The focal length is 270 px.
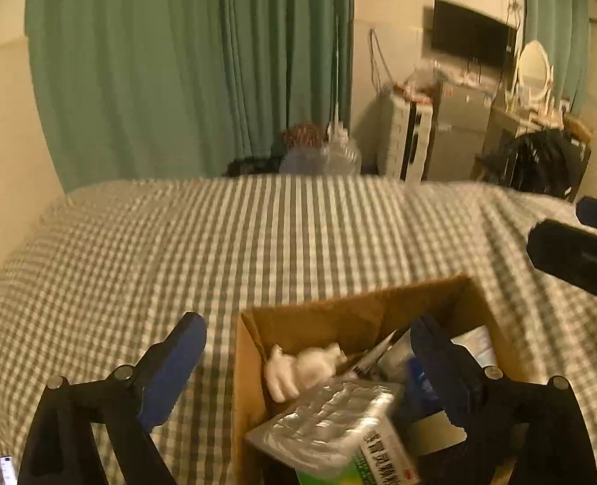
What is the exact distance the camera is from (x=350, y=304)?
226 mm

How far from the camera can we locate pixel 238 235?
42.4 cm

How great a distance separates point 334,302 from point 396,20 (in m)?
2.084

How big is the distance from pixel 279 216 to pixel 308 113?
1878mm

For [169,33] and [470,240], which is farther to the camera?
[169,33]

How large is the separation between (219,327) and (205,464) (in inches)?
6.77

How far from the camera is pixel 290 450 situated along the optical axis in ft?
0.488

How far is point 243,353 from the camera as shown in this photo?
7.89 inches

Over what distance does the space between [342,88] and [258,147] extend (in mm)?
835

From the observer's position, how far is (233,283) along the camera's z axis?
366 mm

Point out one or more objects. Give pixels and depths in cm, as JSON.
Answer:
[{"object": "brown cardboard box", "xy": [354, 306], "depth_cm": 22.8}, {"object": "grey checked bed cover", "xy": [229, 243], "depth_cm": 41.6}, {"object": "white plush toy", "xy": [300, 370], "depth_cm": 21.3}, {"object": "silver blister sheet", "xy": [345, 448], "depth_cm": 14.7}]

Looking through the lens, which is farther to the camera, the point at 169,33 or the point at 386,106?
the point at 386,106

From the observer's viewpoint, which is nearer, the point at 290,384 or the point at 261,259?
the point at 290,384

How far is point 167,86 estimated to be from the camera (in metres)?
1.006

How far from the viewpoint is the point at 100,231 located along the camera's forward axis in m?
0.425

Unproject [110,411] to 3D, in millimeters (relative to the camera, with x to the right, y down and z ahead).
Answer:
(-54, 48, 53)

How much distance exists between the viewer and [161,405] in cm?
7.1

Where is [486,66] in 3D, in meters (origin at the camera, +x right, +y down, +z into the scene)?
(1.404, -1.332, 1.360)
